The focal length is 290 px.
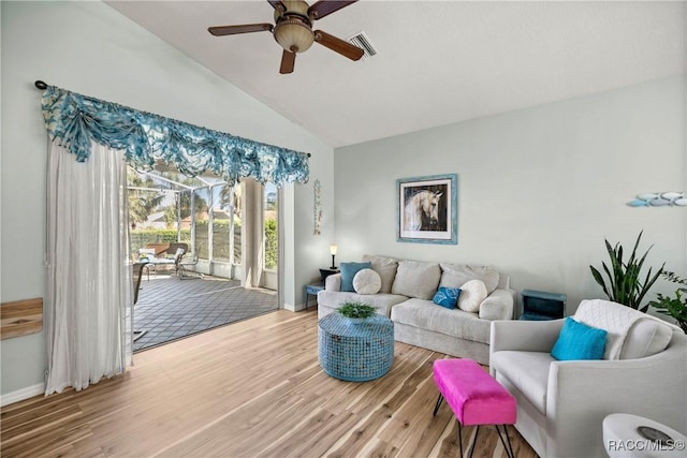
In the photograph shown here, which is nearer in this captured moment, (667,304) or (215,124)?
(667,304)

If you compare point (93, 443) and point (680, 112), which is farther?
point (680, 112)

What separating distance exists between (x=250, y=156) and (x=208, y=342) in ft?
7.76

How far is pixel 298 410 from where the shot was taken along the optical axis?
2178 mm

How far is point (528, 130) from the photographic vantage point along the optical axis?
3.36 m

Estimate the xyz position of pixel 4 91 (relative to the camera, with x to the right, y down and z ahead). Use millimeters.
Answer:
(-2590, -1051, 2184)

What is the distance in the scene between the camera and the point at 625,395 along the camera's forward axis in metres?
1.55

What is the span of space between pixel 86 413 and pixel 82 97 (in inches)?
101

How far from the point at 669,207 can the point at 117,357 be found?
17.6 ft

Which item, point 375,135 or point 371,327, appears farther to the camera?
point 375,135

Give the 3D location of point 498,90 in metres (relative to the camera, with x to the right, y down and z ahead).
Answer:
(1.70, -1.51, 3.12)

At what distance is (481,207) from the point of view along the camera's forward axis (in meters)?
3.72

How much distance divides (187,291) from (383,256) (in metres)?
4.08

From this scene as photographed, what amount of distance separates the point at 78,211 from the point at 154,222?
6.09 m

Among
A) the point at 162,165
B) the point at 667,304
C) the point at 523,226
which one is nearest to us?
the point at 667,304

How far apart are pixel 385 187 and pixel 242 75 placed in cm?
251

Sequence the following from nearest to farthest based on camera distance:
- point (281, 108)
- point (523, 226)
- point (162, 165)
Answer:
point (523, 226)
point (281, 108)
point (162, 165)

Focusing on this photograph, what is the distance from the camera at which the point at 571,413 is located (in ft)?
5.11

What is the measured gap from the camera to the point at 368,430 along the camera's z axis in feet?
6.44

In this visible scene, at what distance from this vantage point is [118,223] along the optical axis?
268 cm

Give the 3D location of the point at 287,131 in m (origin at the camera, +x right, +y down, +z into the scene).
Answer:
(-0.85, -1.48, 4.33)

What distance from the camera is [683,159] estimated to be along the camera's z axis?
2.62 meters

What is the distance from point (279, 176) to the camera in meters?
4.16
